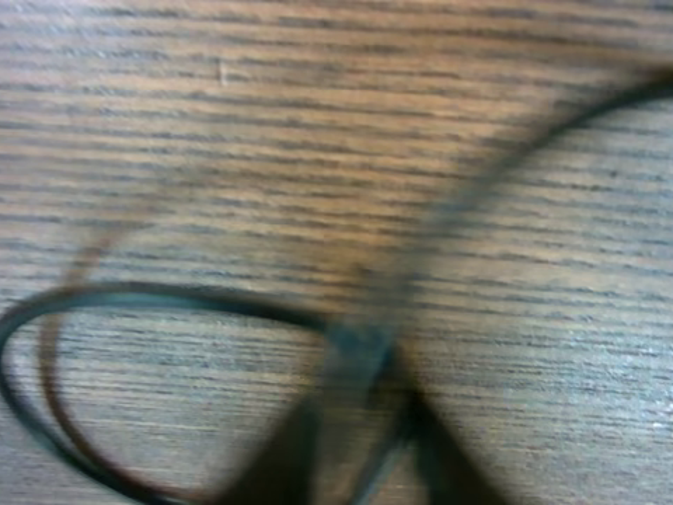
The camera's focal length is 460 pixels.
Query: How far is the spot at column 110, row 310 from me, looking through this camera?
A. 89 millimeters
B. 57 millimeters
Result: A
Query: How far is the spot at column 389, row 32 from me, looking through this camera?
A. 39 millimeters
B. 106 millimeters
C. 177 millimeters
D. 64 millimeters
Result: D
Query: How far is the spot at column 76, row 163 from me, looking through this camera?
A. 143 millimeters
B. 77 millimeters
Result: B
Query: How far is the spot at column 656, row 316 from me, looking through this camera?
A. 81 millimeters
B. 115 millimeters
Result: A
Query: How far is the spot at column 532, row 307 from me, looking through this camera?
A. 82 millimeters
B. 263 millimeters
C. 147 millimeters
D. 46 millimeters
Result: A
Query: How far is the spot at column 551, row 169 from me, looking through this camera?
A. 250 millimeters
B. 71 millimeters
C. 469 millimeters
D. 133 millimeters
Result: B
